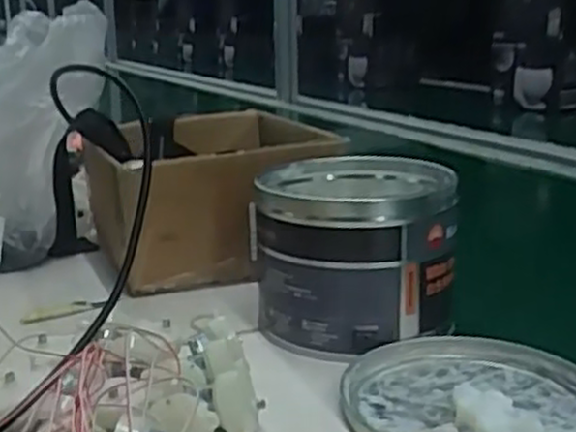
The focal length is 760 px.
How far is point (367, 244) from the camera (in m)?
0.459
